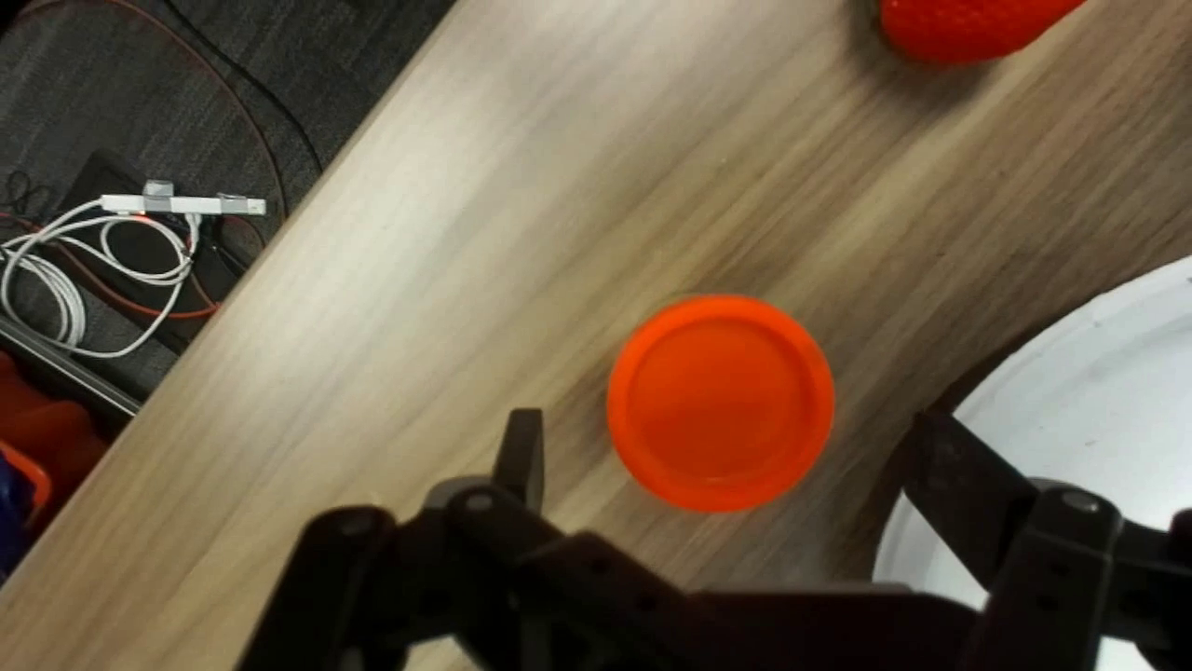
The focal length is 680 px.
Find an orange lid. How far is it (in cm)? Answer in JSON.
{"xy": [690, 372], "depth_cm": 15.6}
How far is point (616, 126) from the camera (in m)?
0.19
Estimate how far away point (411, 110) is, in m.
0.19
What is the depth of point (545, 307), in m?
0.20
